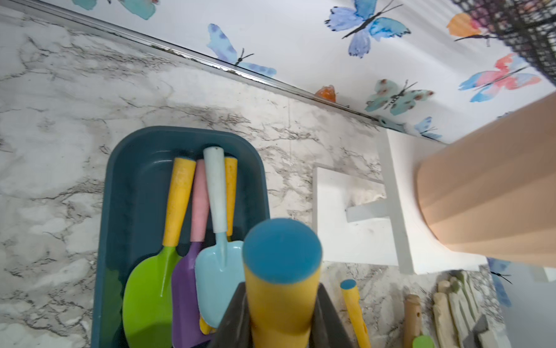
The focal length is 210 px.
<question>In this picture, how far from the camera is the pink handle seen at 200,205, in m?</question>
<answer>about 0.268 m</answer>
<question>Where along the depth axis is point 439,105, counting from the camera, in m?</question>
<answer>about 0.525 m</answer>
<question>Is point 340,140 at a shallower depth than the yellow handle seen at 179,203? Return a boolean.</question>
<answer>false</answer>
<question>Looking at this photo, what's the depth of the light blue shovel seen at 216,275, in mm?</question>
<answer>about 251 mm</answer>
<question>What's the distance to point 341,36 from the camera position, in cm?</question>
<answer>about 35.5 cm</answer>
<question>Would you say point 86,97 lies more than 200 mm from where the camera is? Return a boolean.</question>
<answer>true</answer>
